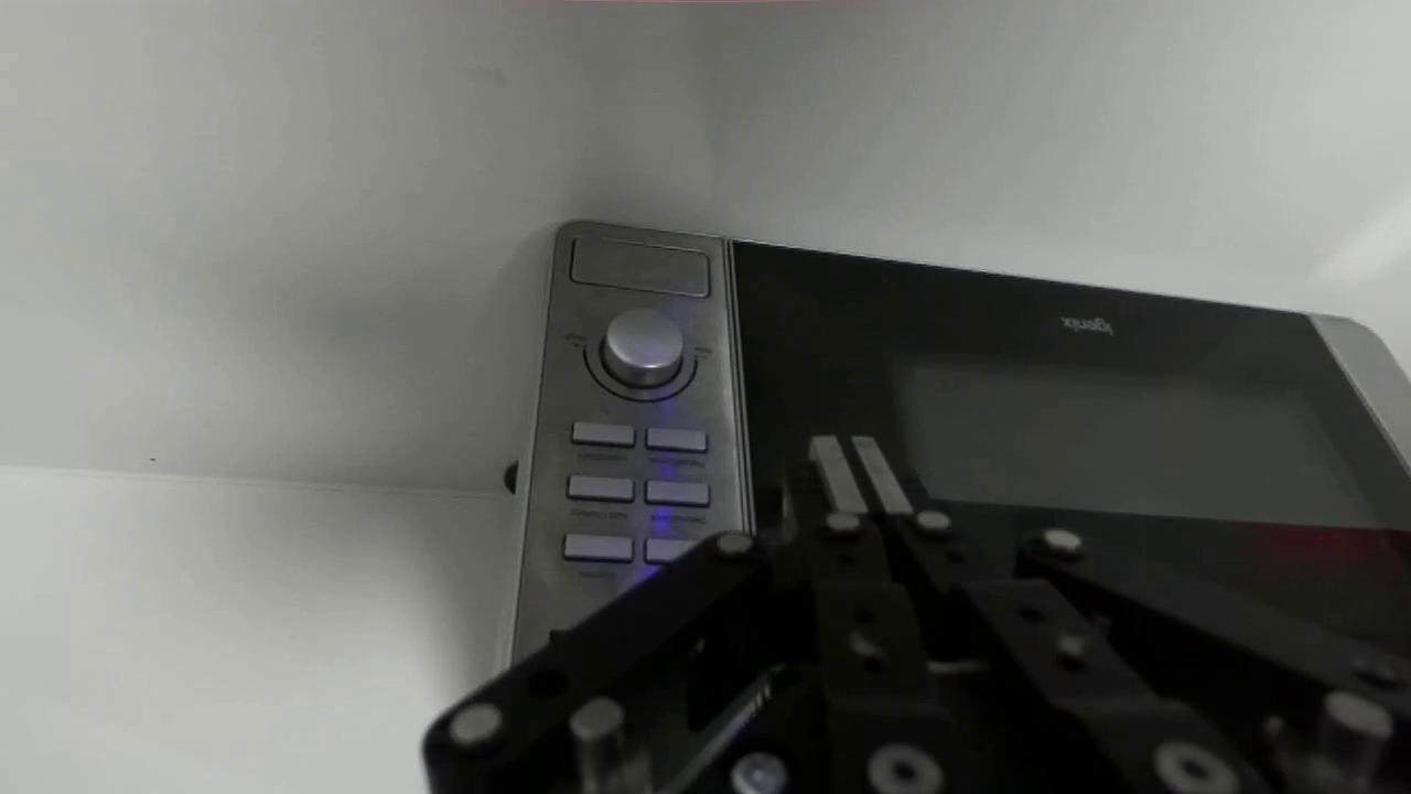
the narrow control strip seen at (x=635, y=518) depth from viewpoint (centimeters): 26
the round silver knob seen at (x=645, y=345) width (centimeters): 3
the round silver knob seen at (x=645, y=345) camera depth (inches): 11
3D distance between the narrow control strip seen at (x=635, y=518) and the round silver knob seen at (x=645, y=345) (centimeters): 7
